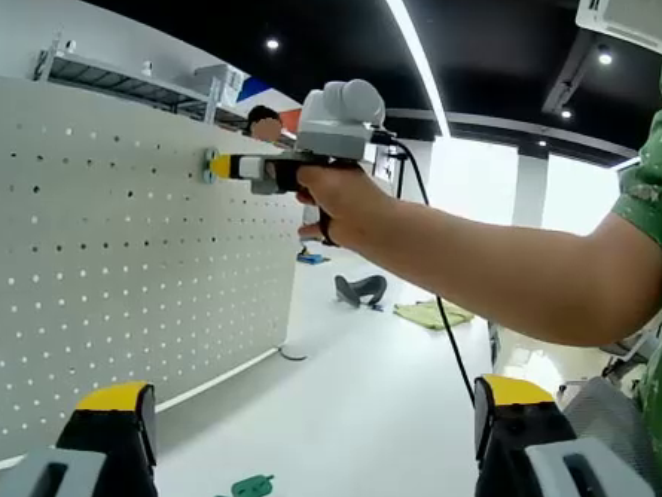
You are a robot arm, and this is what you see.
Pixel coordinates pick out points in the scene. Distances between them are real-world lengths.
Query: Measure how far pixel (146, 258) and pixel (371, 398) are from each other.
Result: 397 millimetres.
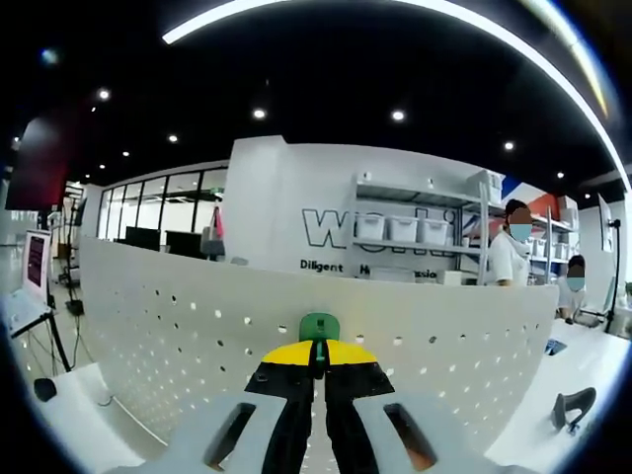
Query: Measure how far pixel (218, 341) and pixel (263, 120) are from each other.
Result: 3096 millimetres.
